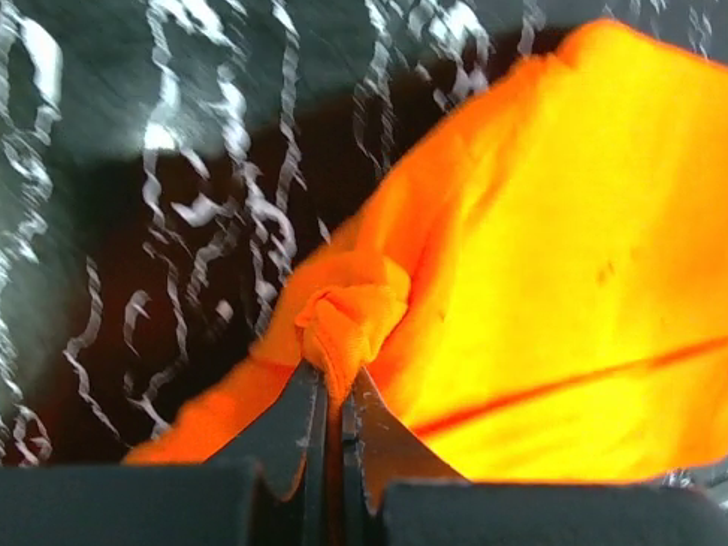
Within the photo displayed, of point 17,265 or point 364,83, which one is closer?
point 17,265

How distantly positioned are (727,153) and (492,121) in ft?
0.705

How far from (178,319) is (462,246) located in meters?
0.151

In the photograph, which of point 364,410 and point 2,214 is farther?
point 2,214

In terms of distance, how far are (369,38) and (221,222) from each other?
103mm

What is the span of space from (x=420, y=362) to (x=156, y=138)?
0.177 metres

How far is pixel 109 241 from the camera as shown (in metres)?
0.231

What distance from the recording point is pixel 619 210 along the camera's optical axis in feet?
1.221

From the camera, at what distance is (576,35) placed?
0.314 m

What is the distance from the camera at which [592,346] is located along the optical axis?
40.4 centimetres

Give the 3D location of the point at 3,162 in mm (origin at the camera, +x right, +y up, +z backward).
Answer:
(-129, 40, -204)

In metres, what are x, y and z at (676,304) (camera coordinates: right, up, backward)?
(0.234, -0.024, -0.440)

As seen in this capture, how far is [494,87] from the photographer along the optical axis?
0.983ft

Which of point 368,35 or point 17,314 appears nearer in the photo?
point 17,314

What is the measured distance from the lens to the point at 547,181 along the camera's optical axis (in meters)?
0.332

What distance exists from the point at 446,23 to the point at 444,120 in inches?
1.73

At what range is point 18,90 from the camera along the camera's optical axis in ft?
0.656

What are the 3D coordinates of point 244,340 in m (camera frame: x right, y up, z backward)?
(-0.057, -0.032, -0.275)

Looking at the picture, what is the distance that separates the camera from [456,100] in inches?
11.47

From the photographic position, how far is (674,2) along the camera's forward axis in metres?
0.344

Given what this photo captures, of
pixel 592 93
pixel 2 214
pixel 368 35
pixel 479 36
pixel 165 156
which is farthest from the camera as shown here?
pixel 592 93

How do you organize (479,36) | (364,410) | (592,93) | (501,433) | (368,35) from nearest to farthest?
1. (364,410)
2. (368,35)
3. (479,36)
4. (592,93)
5. (501,433)

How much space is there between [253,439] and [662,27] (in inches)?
14.28
